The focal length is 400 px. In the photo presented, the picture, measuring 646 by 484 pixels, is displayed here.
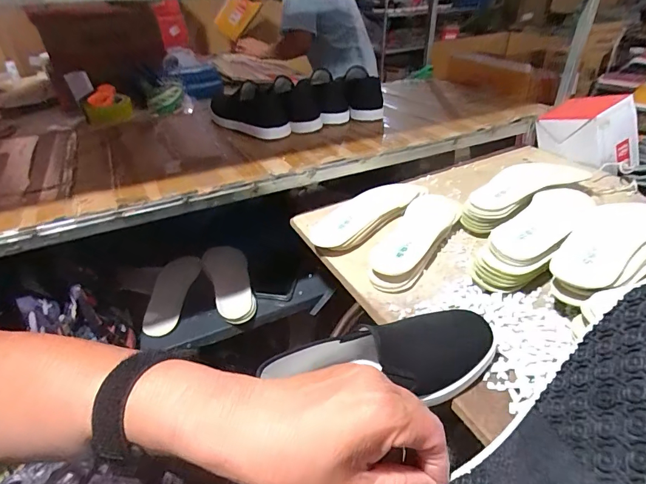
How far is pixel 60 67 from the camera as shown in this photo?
1.129 meters

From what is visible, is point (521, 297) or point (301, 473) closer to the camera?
point (301, 473)

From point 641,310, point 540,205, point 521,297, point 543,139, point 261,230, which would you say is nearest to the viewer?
point 641,310

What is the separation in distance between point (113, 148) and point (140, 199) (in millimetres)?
361

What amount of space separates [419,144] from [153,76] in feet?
2.508

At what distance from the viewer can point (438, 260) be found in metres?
0.589

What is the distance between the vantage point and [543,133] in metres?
0.846

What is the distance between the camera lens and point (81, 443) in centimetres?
22.2

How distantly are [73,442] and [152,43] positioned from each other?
111.6 cm

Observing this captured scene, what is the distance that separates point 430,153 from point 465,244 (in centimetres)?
25.5

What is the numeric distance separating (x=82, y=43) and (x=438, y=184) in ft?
3.415

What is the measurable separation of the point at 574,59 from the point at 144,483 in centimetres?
101.0

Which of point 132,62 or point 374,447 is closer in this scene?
point 374,447

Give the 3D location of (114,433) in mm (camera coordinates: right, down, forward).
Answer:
(-111, 102, 211)

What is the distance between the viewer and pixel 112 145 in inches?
34.75

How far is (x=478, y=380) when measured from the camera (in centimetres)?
41.3

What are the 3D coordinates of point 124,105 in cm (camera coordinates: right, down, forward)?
(-55.5, -38.0, 110.3)

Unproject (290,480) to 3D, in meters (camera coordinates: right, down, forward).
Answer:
(-0.015, 0.110, 0.182)

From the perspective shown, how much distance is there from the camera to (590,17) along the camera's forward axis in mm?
760

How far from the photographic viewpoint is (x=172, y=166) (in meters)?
0.720

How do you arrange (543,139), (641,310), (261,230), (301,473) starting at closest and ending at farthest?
(641,310), (301,473), (543,139), (261,230)

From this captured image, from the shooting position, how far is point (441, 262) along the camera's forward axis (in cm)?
58.7

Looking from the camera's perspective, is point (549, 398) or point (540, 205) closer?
point (549, 398)
